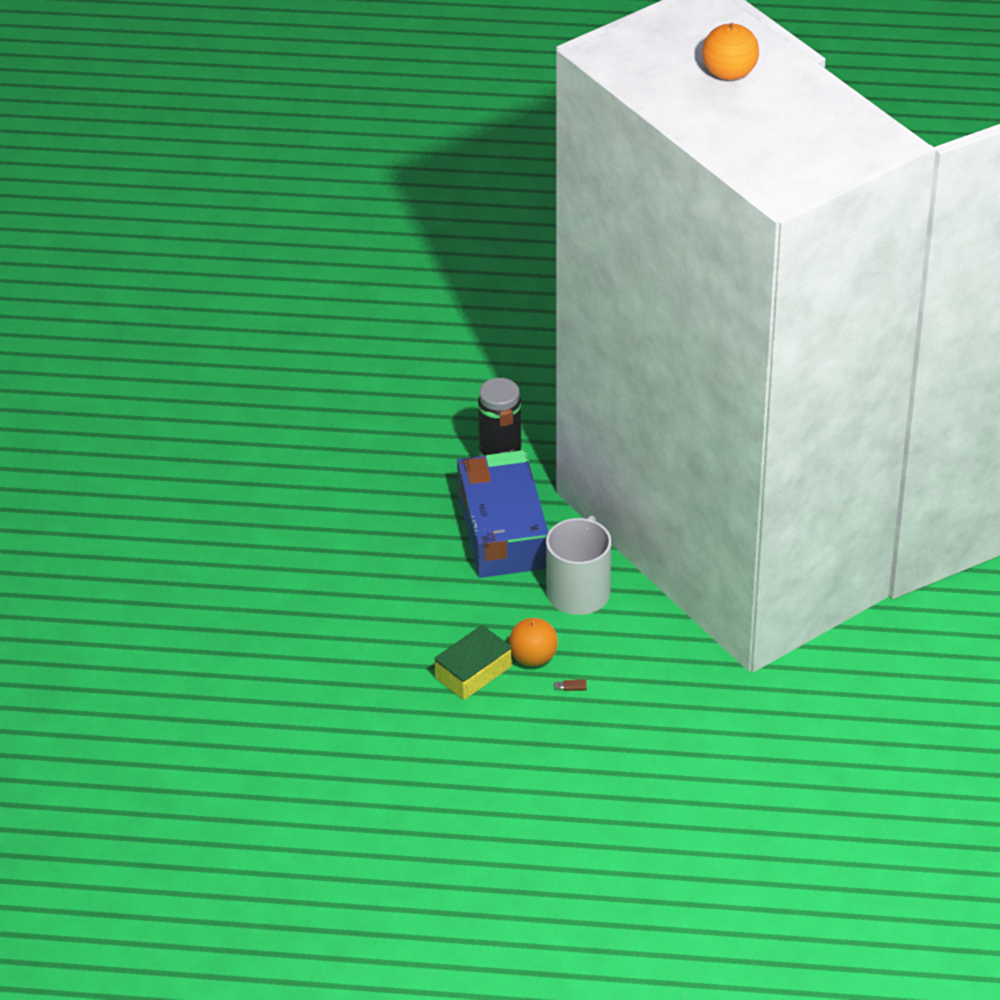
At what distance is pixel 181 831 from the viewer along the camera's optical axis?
13.030 ft

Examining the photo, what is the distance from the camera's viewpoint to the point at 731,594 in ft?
13.484

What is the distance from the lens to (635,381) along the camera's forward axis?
4.082 m

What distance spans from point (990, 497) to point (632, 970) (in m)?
0.866

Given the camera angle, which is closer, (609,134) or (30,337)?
(609,134)

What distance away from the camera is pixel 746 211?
3.680m

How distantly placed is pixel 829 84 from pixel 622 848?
98.7 cm

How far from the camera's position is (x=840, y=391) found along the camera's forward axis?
3.905 meters

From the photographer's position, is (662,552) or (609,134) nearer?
(609,134)

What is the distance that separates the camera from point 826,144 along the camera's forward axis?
3.743 meters

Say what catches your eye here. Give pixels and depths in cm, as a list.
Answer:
- jar (499, 417): 434.3 cm
- box (502, 513): 428.9 cm

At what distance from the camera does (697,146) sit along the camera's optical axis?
12.281 ft

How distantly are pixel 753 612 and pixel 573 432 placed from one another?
39.1 cm

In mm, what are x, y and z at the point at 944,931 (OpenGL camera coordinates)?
(546, -530, -3841)

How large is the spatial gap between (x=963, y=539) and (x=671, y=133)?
31.88 inches

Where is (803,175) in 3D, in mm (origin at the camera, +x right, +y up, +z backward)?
(359, 384, -3700)

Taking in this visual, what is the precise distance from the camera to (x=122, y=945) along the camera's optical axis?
12.600 feet
